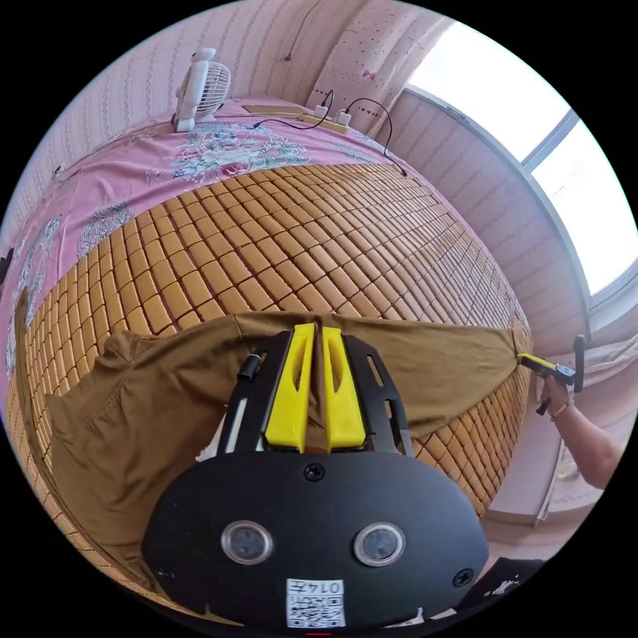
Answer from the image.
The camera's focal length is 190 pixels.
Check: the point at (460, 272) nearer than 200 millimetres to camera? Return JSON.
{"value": false}

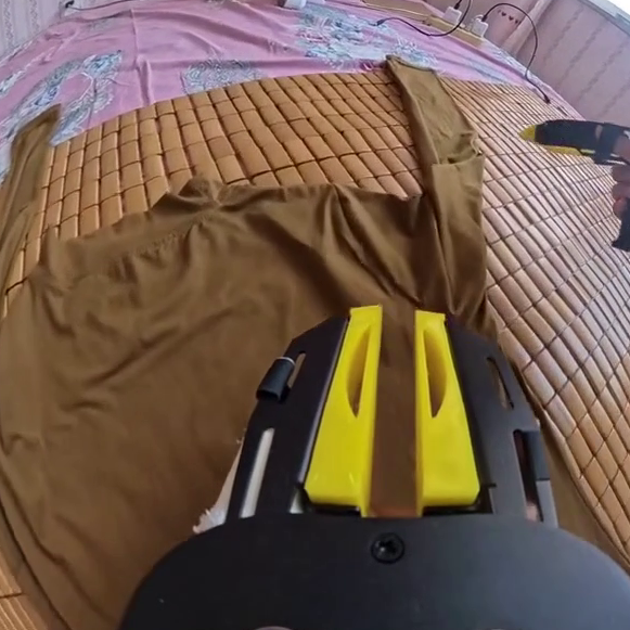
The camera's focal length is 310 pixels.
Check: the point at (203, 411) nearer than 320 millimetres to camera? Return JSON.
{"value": true}

